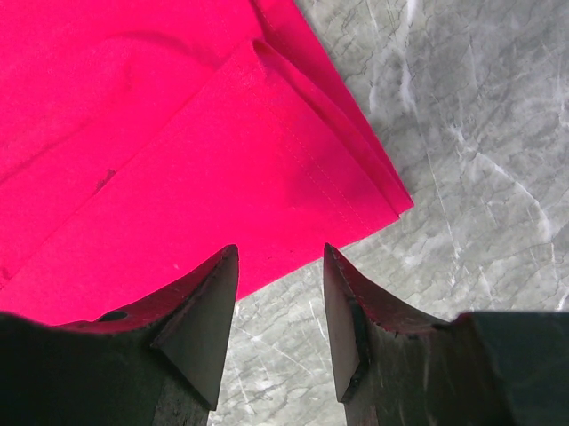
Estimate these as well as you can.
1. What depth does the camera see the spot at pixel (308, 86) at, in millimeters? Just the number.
159
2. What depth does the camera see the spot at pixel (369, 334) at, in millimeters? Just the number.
59
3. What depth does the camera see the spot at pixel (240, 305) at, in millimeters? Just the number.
223
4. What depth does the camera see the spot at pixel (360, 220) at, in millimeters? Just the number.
186
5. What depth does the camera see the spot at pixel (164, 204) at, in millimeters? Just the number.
194
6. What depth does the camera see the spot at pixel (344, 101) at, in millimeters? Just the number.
165
